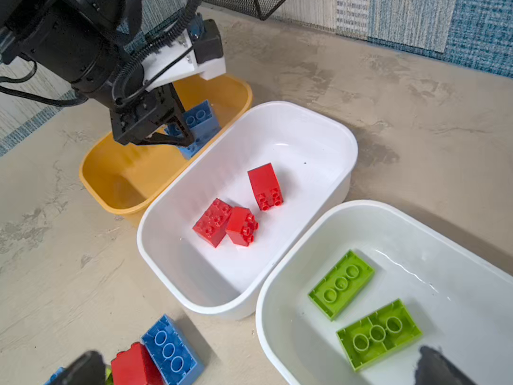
To make the lime green studded plastic brick at pixel <387, 330>'s bounding box enclose the red lego at pixel <134, 371> as well, do you extend it on the left or right side?
Answer:
left
Suppose the lime green studded plastic brick at pixel <387, 330> stays put and the red lego at pixel <134, 371> is blown away from it. Would the red lego at pixel <134, 371> drift to the right in the photo?
Answer:
no
